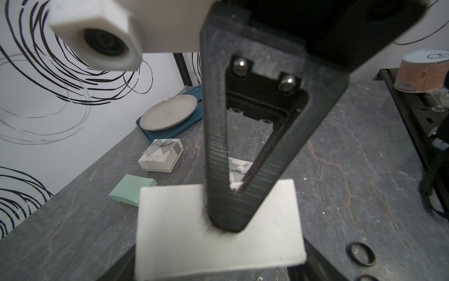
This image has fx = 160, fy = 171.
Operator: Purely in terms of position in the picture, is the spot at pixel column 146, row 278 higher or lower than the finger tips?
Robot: Lower
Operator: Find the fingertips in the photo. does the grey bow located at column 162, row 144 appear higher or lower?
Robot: Higher
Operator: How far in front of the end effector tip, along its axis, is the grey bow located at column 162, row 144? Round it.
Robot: 0.27 metres
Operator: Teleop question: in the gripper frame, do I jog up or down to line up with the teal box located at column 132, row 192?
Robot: Down
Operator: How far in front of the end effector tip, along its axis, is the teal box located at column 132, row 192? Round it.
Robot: 0.17 metres
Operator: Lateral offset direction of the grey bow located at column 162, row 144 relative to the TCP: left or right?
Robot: Left
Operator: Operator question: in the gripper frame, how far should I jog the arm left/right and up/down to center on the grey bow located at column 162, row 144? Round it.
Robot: Left: 0.15 metres, then down: 0.09 metres
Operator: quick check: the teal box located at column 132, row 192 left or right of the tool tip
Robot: Left
